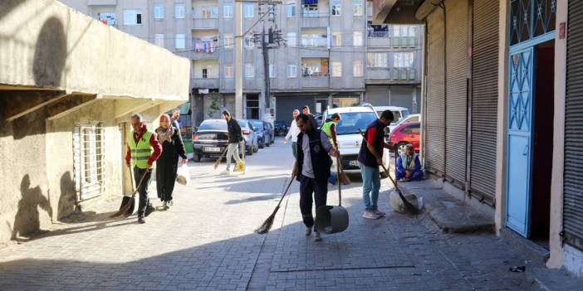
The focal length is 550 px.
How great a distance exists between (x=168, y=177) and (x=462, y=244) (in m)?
5.51

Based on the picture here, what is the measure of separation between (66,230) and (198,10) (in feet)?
154

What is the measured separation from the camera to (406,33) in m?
49.6

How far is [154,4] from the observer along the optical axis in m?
52.3

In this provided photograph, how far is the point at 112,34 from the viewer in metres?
8.74

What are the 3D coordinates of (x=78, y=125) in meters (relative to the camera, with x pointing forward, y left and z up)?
(9.46, 3.68, 0.34)

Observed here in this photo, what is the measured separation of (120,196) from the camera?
450 inches

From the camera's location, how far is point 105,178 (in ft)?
35.6

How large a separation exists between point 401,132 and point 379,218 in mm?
11311

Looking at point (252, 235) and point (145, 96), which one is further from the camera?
point (145, 96)

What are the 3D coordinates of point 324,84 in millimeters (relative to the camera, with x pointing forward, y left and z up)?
(50812, -3040, 5617)

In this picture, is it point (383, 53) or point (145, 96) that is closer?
point (145, 96)

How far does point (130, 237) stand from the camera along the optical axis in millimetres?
7902

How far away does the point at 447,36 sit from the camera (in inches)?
423

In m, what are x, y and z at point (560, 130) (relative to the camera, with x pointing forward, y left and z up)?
(5.38, -2.65, 0.15)

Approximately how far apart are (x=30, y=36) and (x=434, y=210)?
20.4 ft

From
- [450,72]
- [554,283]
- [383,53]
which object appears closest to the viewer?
[554,283]

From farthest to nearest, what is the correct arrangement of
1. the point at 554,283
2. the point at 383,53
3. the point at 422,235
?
1. the point at 383,53
2. the point at 422,235
3. the point at 554,283

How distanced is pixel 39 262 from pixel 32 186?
174cm

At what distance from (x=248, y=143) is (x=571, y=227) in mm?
19712

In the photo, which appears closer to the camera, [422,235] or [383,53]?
[422,235]

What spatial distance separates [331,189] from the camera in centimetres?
1275

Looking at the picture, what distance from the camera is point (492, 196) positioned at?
25.4 ft
